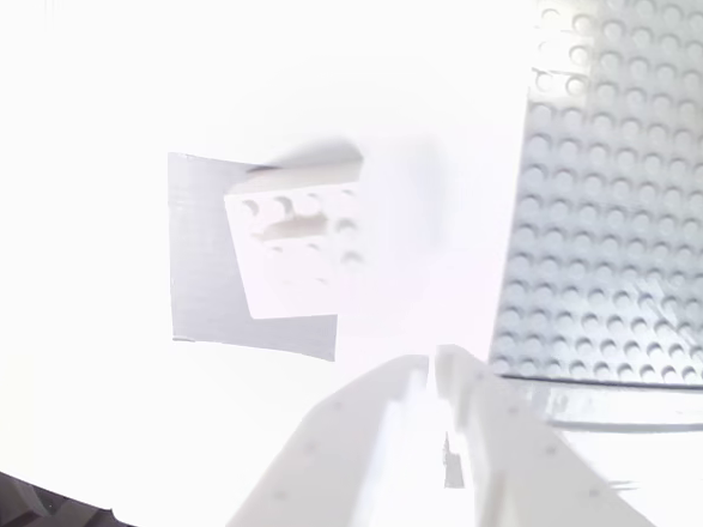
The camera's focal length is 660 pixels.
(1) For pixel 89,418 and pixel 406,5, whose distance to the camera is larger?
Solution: Pixel 89,418, it's more distant.
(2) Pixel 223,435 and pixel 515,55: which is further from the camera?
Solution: Looks like pixel 223,435.
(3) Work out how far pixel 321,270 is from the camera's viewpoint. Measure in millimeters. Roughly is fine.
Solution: About 158 millimeters.
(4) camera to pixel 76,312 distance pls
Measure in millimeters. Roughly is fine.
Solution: The camera is 197 millimeters from pixel 76,312.
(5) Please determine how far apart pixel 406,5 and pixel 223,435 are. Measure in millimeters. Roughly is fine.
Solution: Approximately 146 millimeters.
